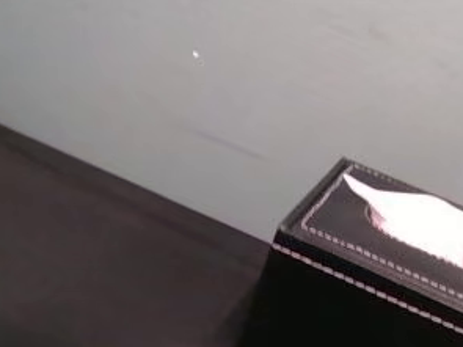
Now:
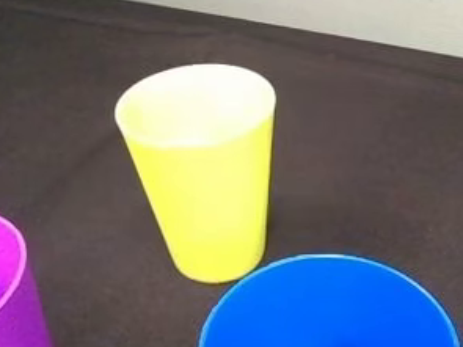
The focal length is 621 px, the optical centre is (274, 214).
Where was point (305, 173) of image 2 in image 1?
[1, 289]
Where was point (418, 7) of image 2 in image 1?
[188, 153]
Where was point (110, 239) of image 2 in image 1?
out of view
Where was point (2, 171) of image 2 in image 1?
out of view
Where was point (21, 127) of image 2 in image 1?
out of view
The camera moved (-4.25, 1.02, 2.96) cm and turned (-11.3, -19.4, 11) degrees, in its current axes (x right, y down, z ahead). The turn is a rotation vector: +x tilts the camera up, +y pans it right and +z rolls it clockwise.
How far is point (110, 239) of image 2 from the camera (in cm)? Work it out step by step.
Same point in image 1: out of view, so can't triangulate
Depth: about 31.1 cm
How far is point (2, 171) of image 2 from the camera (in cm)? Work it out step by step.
Same point in image 1: out of view, so can't triangulate
Depth: about 36.2 cm
